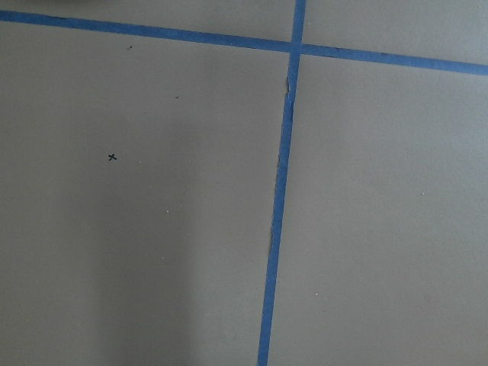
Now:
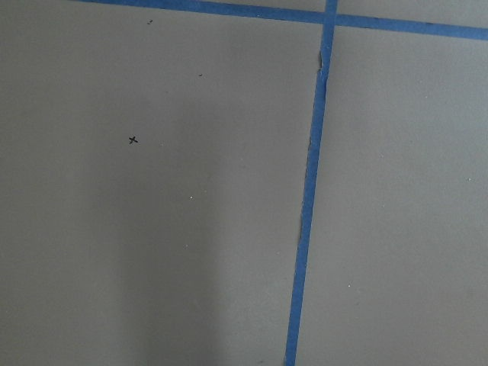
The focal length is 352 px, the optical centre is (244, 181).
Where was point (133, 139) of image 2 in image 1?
[112, 156]
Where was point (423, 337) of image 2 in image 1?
[385, 341]
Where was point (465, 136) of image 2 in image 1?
[418, 155]
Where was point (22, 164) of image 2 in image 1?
[3, 180]
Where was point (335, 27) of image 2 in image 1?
[301, 55]
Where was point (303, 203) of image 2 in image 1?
[273, 217]
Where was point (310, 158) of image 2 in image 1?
[279, 175]
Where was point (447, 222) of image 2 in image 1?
[405, 233]
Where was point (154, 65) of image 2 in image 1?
[133, 88]
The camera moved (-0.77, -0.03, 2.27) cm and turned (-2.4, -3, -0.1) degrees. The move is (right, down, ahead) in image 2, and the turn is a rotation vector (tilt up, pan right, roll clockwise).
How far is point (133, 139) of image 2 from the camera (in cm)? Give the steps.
Match in image 1: (112, 156)
Lens distortion: small
Without the rotation = (112, 156) rotated by (2.4, 3, 0.1) degrees = (132, 141)
Disparity in y = 141 − 139 = 2 px, too small to triangulate
Depth by eye ≈ 32.5 cm
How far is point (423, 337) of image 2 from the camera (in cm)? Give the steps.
Match in image 1: (385, 341)
Lens distortion: small
Without the rotation = (385, 341) rotated by (2.4, 3, 0.1) degrees = (404, 327)
Disparity in x = 404 − 423 = -19 px
Pixels from centre = 404 − 244 = 160 px
Depth = (focal length × move right − pixels from centre × move ahead) / disparity = (352 × (-0.77) − 160 × 2.27) / (-19) = (-271.04 − 363.2) / (-19) = -634.24 / (-19) = 33.4 cm
